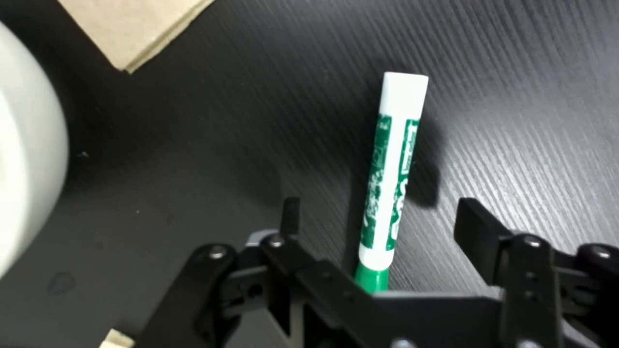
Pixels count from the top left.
Taking pixel (373, 159) as the closer one, how much farther is pixel (35, 295)? No need to be exact. Tell me briefly. -> It's 31 millimetres deeper.
Is the separation between the marker at (389, 165) and the camera under 260 millimetres? -> Yes
How far does pixel (64, 84) lie from the point of view of this shot? No need to be exact. Tell me briefly. -> About 157 millimetres.
is pixel (87, 83) further away than 300 millimetres from cam -> No
What is the distance between the marker at (389, 165) and pixel (35, 295), measured point to point? No need to be exact. Tell me briefly. -> Around 198 millimetres.
